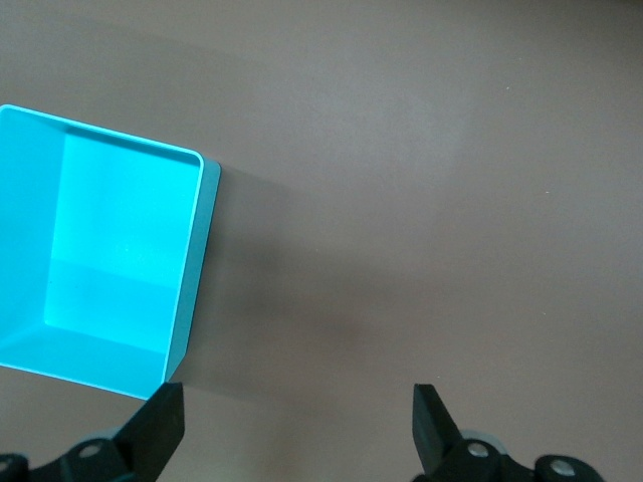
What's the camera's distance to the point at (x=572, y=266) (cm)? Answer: 55.3
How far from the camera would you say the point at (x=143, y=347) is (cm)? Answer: 58.9
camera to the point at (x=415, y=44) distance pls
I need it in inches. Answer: 20.0
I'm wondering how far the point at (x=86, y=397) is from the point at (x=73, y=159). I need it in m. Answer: 0.369
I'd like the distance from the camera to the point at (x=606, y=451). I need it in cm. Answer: 60.1
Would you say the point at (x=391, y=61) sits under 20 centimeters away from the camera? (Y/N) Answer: N.
